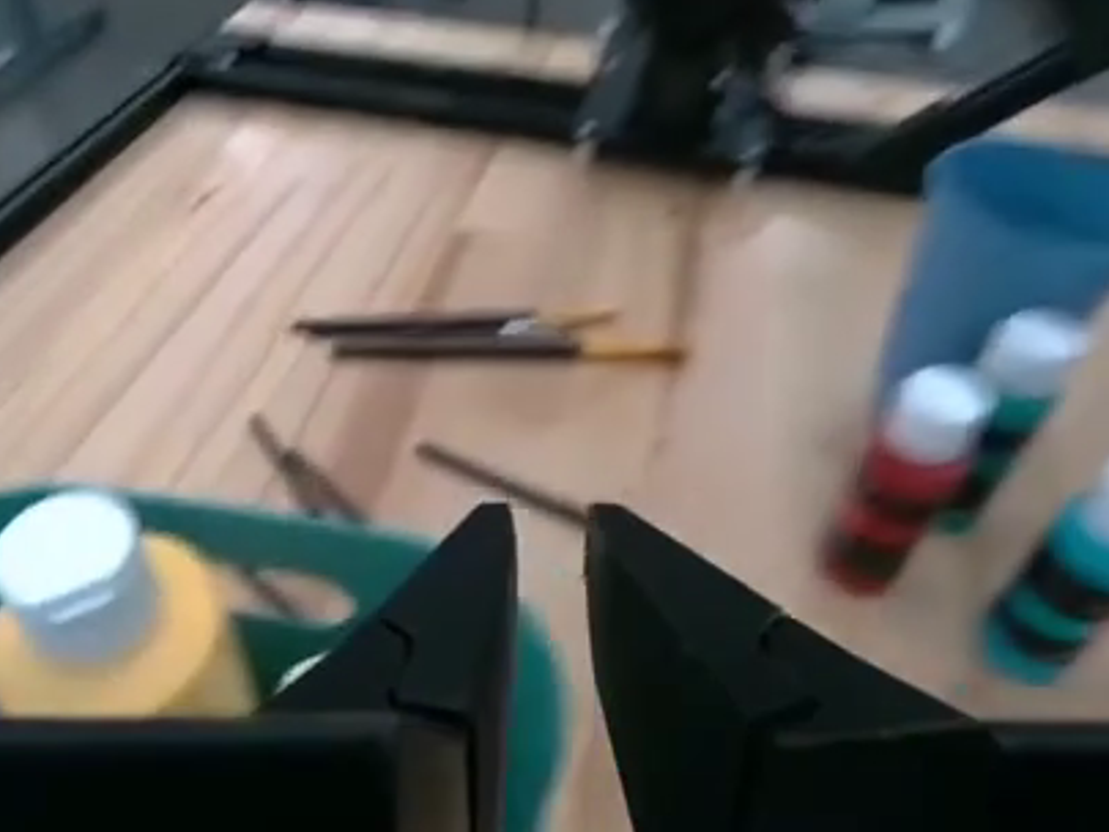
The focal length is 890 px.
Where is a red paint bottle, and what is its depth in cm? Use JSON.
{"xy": [915, 461], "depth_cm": 30.9}
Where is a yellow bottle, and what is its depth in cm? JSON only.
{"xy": [113, 636], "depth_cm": 17.5}
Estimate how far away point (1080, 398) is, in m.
0.445
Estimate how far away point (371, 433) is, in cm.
42.1
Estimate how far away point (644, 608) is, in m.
0.078
